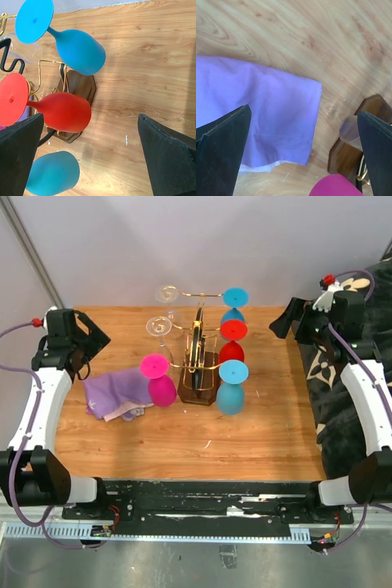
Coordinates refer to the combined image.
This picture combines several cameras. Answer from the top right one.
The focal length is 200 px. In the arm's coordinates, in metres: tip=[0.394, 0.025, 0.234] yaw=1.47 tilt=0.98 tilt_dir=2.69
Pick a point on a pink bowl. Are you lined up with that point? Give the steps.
Pink bowl: pixel (336, 194)
Spot straight below the gripper: (253, 101)
Offset right in the picture ~ 0.097 m
Offset up in the picture ~ -0.122 m
Picture right, in the arm's axes = (cos(yaw), sin(yaw)) = (cos(1.47), sin(1.47)) = (0.101, 0.995)
Picture up, in the arm's axes = (-sin(yaw), cos(yaw)) = (-0.995, 0.101)
Move = offset right * picture right + offset up * picture up = 0.097 * (0.101, 0.995) + (-0.122) * (-0.995, 0.101) = (0.131, 0.084) m
New position = tip + move = (0.394, 0.025) + (0.131, 0.084) = (0.525, 0.109) m
Length of the move = sqrt(0.131**2 + 0.084**2) = 0.156 m
Lined up (within 0.02 m)? 0.156 >= 0.02, so no
